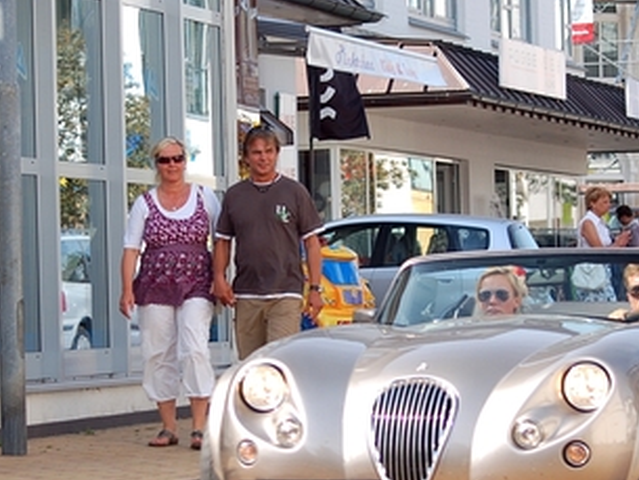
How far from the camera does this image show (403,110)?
29638 mm

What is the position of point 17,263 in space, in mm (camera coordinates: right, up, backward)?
(-1848, -141, -13055)

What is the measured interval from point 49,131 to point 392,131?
15.0m

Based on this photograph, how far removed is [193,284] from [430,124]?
734 inches

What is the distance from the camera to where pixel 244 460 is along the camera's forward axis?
8356 millimetres

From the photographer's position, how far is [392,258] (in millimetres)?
20142

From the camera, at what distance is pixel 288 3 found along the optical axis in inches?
898

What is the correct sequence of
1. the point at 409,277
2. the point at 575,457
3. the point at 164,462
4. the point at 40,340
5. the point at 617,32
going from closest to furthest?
the point at 575,457 → the point at 409,277 → the point at 164,462 → the point at 40,340 → the point at 617,32

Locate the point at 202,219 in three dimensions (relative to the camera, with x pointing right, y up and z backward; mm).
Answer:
(-761, 136, -13820)

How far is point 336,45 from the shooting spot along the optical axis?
2004 cm

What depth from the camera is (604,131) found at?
35010 millimetres

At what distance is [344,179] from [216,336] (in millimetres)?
11097

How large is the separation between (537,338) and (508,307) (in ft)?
3.28

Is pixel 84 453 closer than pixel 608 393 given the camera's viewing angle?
No

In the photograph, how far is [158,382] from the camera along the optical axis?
45.3ft

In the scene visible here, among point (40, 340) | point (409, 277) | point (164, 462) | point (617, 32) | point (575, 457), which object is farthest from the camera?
point (617, 32)

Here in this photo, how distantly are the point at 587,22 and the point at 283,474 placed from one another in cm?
3478

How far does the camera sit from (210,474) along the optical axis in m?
8.61

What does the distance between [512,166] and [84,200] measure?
2055cm

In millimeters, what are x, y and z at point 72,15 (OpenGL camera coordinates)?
(-1884, 1708, -16266)

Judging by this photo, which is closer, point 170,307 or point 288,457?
point 288,457

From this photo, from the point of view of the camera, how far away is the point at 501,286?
31.6 feet

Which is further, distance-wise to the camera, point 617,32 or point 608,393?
point 617,32
